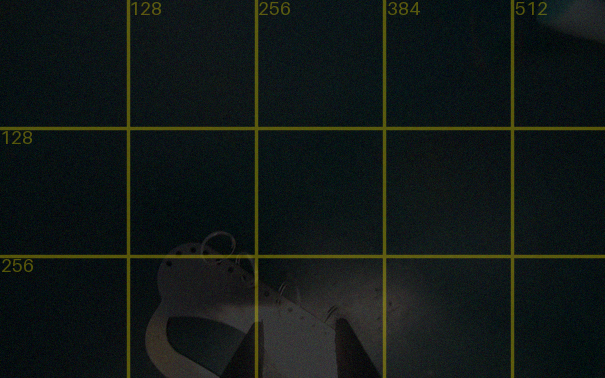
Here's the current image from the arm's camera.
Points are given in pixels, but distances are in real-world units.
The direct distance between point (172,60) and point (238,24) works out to 2.3 inches.
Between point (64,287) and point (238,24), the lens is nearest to point (64,287).
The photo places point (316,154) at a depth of 6.5 inches.
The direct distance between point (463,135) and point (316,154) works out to 5.3 inches.
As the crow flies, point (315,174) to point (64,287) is 7.0 inches.
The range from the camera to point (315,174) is 6.4 inches.
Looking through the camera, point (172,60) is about 6.1 inches away.
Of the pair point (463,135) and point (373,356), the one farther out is point (463,135).
